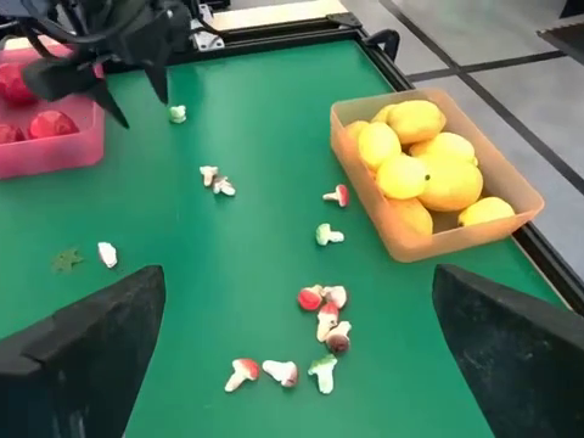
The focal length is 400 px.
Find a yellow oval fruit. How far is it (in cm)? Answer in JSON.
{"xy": [454, 184], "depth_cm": 48.7}
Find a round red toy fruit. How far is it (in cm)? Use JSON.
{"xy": [51, 123], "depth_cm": 57.2}
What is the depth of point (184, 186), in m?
0.58
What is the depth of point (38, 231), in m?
0.53
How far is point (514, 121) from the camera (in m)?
2.08
